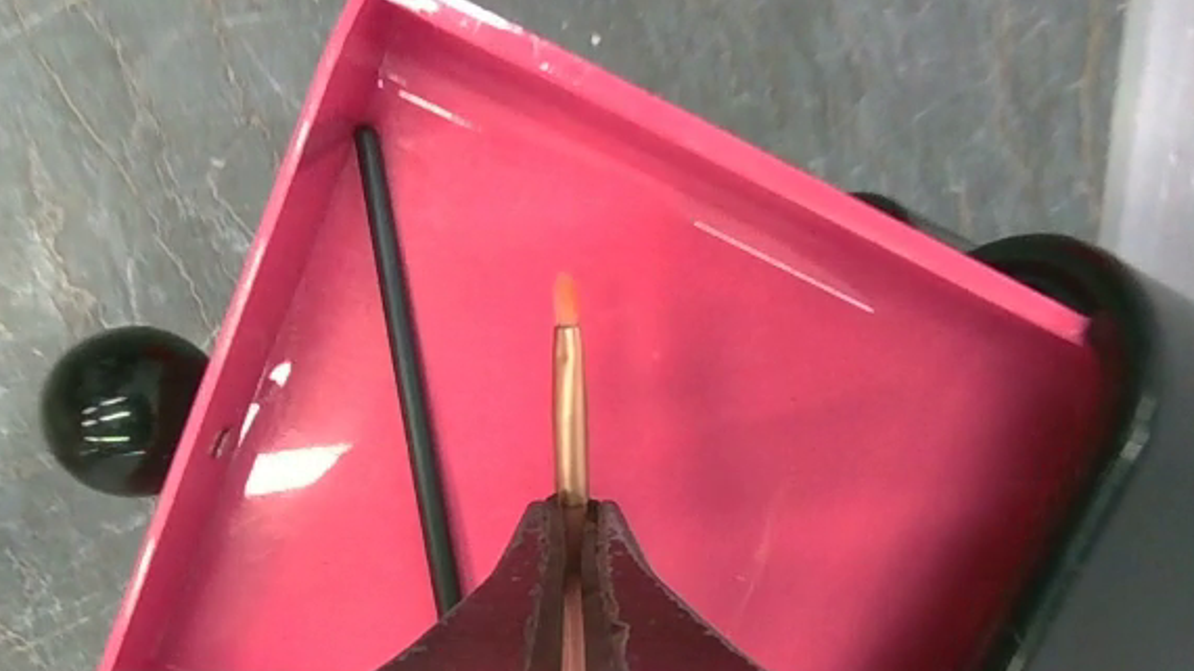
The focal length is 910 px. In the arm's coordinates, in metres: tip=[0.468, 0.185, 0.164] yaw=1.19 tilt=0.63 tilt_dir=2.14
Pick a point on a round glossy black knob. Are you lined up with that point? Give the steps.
Round glossy black knob: pixel (118, 391)
Spot straight below the gripper: (497, 427)
Gap right in the image ≈ -0.067 m
Gap up in the image ≈ 0.019 m
Image right, in the arm's axes = (cos(yaw), sin(yaw)) = (cos(1.19), sin(1.19)) = (0.372, 0.928)
Image up, in the arm's axes = (-sin(yaw), cos(yaw)) = (-0.928, 0.372)
Move = gap right × image right + gap up × image up = -0.067 × (0.372, 0.928) + 0.019 × (-0.928, 0.372) = (-0.043, -0.055) m
New position = tip + move = (0.468, 0.185) + (-0.043, -0.055) = (0.425, 0.130) m
Distance to move = √((-0.043)² + (-0.055)²) = 0.070 m
Lined up (within 0.02 m)? 0.070 ≥ 0.02, so no
